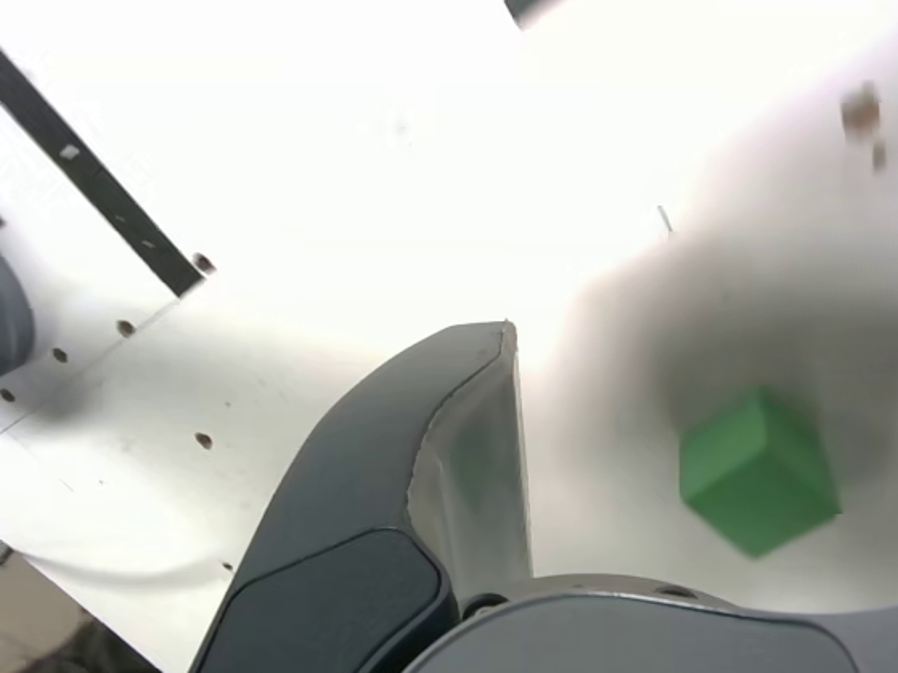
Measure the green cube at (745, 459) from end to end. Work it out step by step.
Physical span ≈ 5.3 cm
Endpoints: (716, 414), (795, 537)
Apparent span = √((795 − 716)² + (537 − 414)²) = 146 px
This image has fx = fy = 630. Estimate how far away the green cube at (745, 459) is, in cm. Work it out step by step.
Depth = focal length × physical span ÷ apparent span = 630 × 5.3 ÷ 146 = 22.9 cm
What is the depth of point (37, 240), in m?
0.28
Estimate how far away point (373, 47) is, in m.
0.21
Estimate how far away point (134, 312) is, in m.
0.29
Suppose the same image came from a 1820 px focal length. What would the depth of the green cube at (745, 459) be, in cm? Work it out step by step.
Depth = focal length × physical span ÷ apparent span = 1820 × 5.3 ÷ 146 = 66.1 cm
